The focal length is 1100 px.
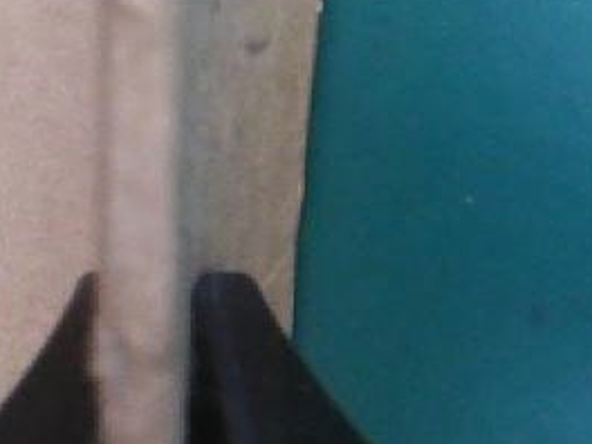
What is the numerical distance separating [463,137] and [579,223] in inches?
0.73

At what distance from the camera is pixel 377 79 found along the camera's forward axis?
16.1 cm

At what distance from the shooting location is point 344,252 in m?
0.170

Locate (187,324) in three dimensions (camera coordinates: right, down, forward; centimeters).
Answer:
(-1.0, 1.0, 10.7)

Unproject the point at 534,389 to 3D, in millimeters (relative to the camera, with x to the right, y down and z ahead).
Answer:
(32, 22, 165)

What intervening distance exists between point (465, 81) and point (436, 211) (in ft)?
0.063

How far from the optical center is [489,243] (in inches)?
6.38

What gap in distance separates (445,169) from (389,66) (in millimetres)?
17

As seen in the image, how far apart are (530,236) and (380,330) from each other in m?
0.027

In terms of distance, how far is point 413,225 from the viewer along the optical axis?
0.165 m

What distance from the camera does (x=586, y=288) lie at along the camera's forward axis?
15.9 cm

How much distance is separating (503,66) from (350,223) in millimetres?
32

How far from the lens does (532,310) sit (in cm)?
16.3

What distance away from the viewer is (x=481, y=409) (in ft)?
0.554

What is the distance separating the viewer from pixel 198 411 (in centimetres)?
10.2

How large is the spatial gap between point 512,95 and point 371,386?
0.049m

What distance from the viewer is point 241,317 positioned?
108 mm

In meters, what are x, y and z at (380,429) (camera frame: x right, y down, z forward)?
(0.012, 0.030, 0.175)
